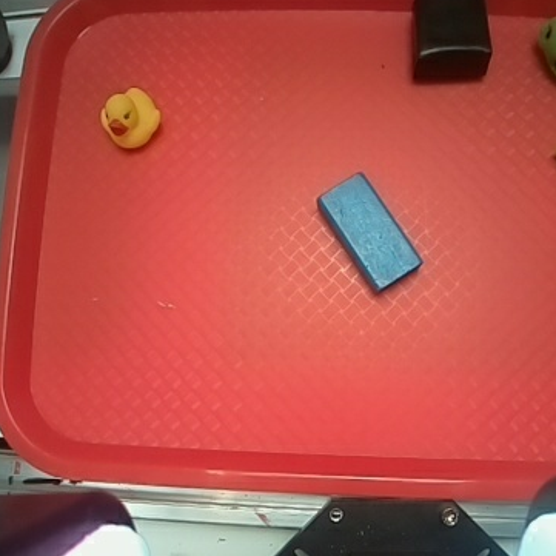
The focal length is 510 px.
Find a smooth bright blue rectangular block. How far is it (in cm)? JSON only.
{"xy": [370, 233], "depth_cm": 27.3}
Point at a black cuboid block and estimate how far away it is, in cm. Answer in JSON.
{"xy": [450, 33], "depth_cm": 27.6}
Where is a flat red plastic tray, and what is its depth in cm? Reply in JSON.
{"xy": [356, 411], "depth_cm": 28.0}
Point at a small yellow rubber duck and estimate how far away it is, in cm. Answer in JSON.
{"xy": [128, 117], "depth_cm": 28.1}
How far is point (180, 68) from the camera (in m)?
0.302
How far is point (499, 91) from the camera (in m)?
0.293
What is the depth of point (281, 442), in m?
0.280
